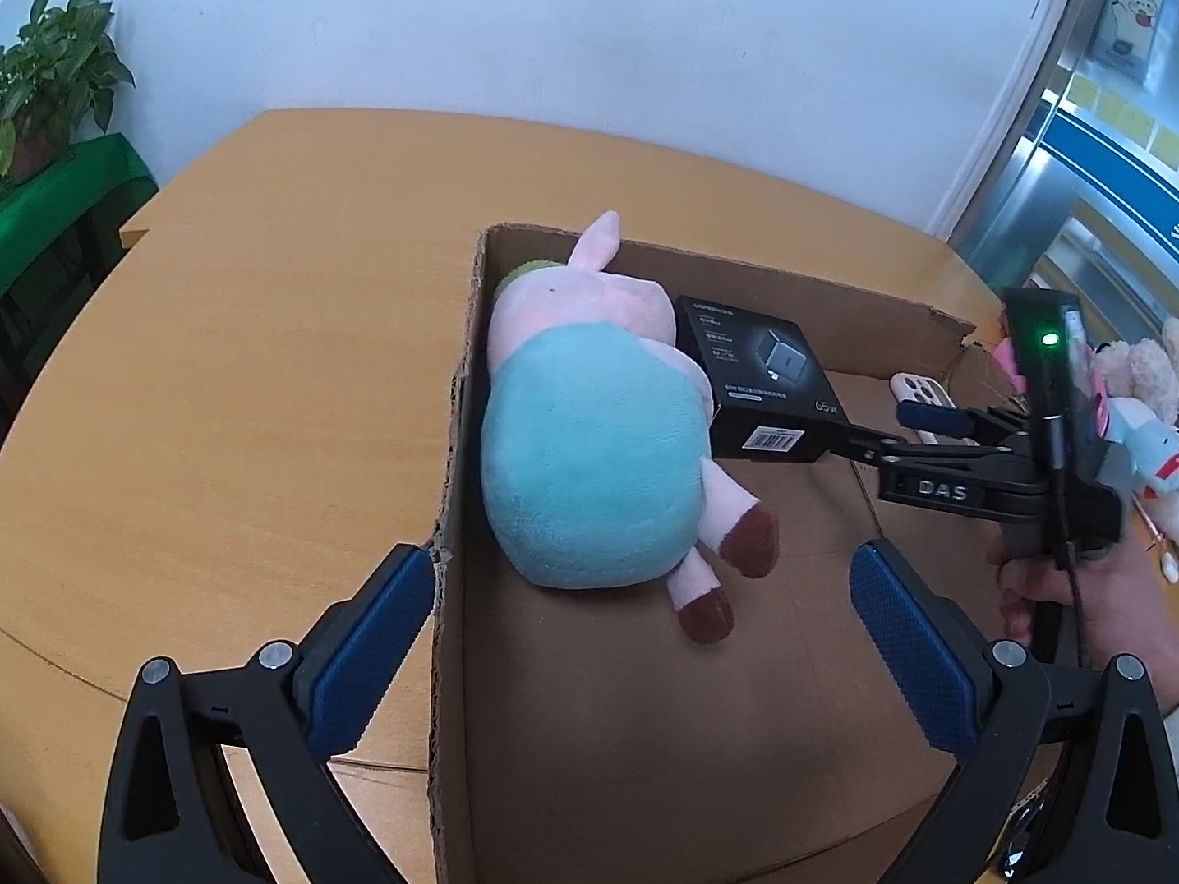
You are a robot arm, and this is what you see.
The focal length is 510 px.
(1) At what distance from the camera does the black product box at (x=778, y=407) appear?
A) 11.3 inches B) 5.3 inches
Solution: A)
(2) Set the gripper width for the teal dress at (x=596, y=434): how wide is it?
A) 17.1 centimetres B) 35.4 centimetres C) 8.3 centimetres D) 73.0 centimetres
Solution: C)
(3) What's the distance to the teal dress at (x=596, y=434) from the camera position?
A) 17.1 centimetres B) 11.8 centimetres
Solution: A)
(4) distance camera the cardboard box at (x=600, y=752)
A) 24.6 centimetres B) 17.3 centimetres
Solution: B)
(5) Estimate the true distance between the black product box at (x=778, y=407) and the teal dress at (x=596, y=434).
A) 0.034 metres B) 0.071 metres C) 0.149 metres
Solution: C)
